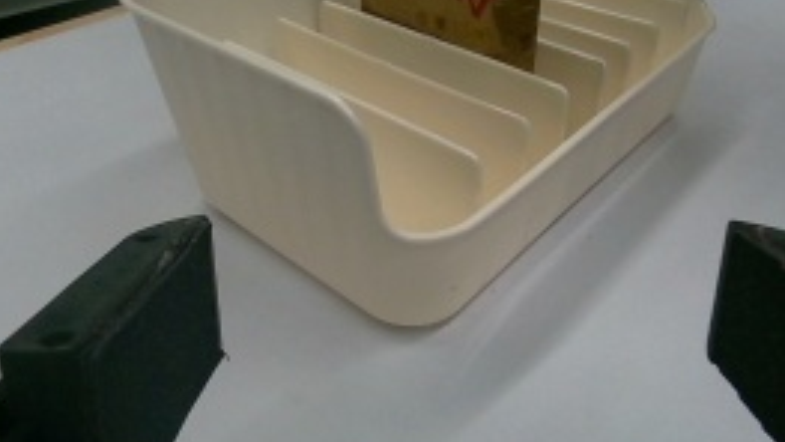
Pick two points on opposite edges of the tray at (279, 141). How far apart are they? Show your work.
True size ≈ 23.8 cm
Opposite edges: (197, 175), (713, 23)
Size in the image = √((713 − 197)² + (175 − 23)²) = 538 px
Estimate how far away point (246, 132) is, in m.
0.21
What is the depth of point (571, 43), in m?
0.29
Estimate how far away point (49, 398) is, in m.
0.06
